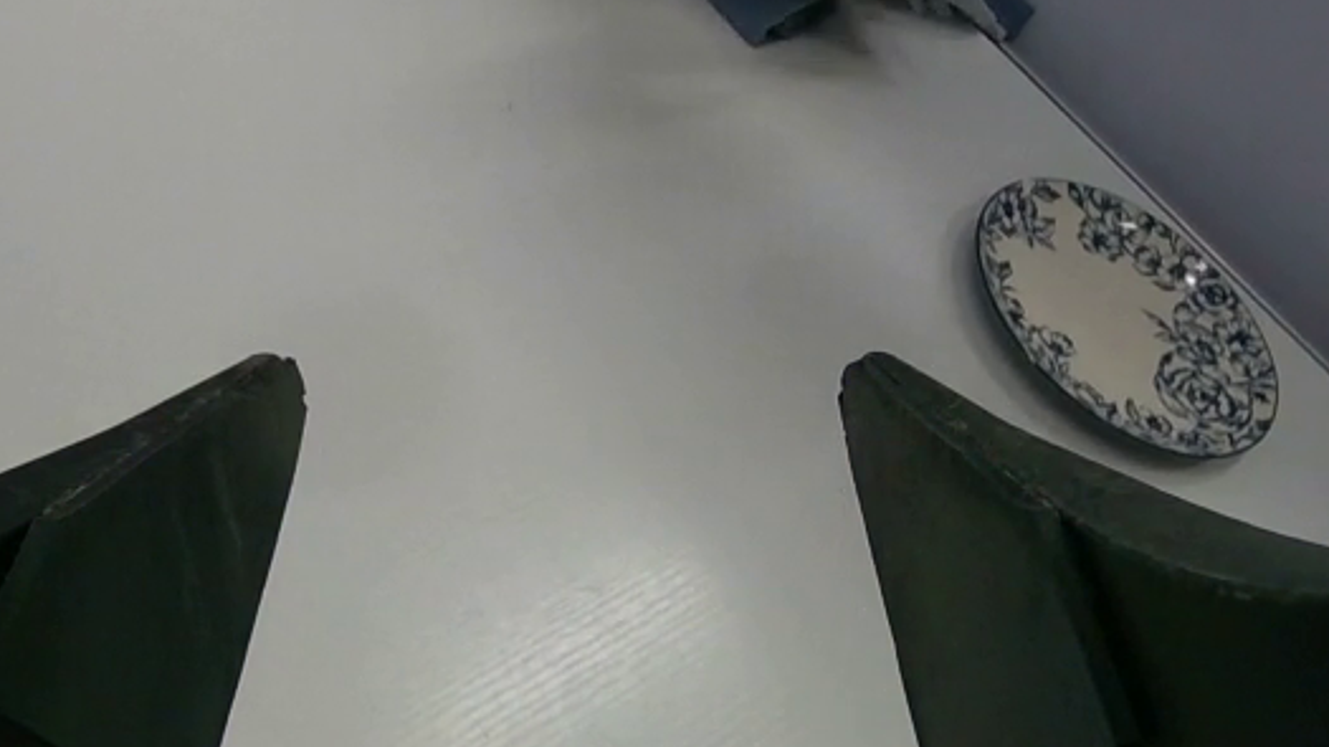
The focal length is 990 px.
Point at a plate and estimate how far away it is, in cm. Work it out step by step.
Position in the image: (1112, 300)
Edges: (992, 196), (1263, 437)
Span in the image = √((1263 - 992)² + (437 - 196)²) = 363 px
Physical span ≈ 21.7 cm
Depth = focal length · physical span / span in the image = 990 · 21.7 / 363 = 59.2 cm
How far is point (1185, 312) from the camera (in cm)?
66.9
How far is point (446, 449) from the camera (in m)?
0.451
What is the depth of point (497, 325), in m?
0.500
